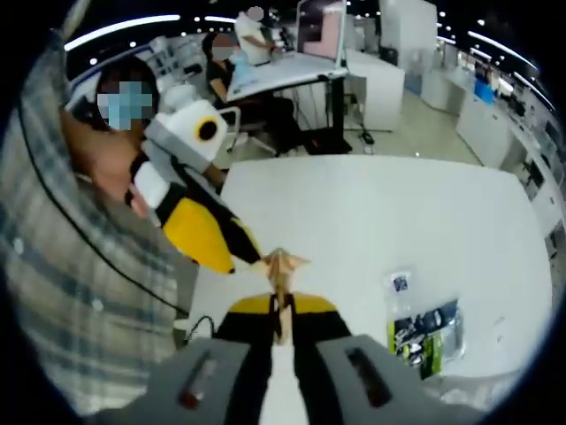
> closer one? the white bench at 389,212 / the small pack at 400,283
The small pack, I think.
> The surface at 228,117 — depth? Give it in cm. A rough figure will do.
I'd say 121cm.
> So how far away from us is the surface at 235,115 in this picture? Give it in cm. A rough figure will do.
Its depth is about 116cm.
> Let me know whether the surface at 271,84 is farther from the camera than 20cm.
yes
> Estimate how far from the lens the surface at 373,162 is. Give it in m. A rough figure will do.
Approximately 0.38m.
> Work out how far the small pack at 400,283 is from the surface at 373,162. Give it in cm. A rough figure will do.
That's roughly 27cm.
